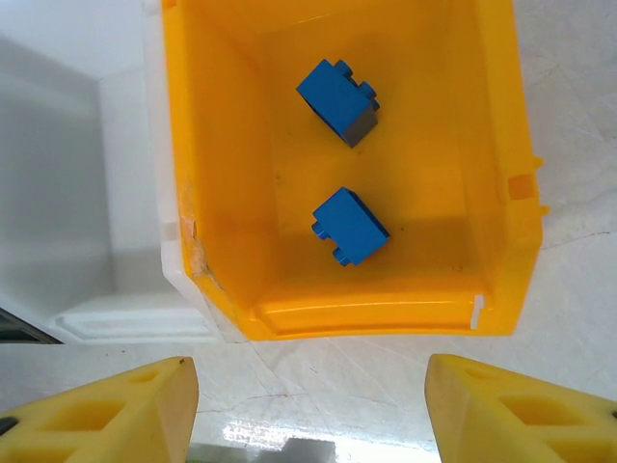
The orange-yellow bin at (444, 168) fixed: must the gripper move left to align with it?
no
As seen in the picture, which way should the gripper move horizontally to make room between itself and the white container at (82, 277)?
right
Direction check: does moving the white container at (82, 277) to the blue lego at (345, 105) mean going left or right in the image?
right
